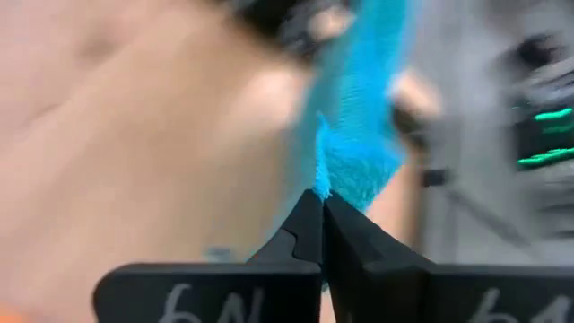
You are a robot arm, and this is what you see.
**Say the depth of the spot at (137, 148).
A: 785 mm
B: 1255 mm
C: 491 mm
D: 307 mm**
D

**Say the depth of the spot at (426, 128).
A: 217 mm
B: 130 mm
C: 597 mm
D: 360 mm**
C

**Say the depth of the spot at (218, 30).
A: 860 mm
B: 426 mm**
B

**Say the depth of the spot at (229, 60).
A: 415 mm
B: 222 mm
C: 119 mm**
A

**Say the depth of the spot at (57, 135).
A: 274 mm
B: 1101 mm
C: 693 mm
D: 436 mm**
A

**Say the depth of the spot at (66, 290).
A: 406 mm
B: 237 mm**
B

